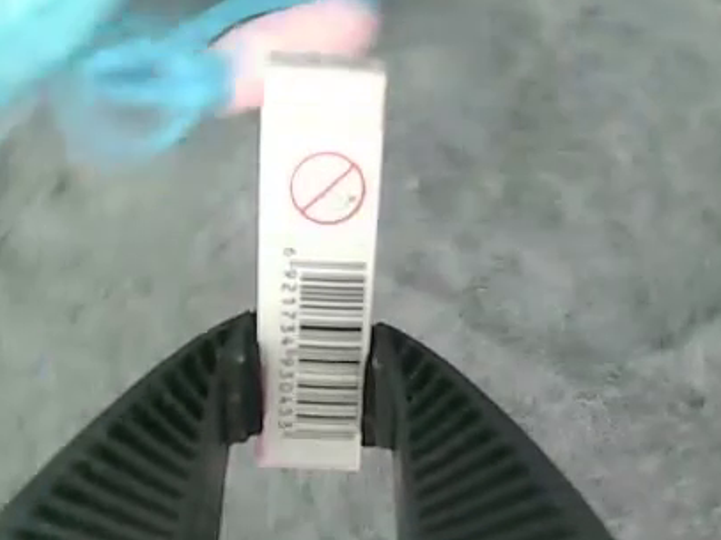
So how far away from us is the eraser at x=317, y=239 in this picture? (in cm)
11.9 cm
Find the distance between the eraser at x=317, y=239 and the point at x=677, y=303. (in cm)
13.8 cm
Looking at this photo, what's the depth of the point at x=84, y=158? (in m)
0.205 m
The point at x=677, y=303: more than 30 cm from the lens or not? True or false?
False
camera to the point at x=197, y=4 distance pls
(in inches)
7.7 in
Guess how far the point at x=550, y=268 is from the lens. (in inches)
8.5 in
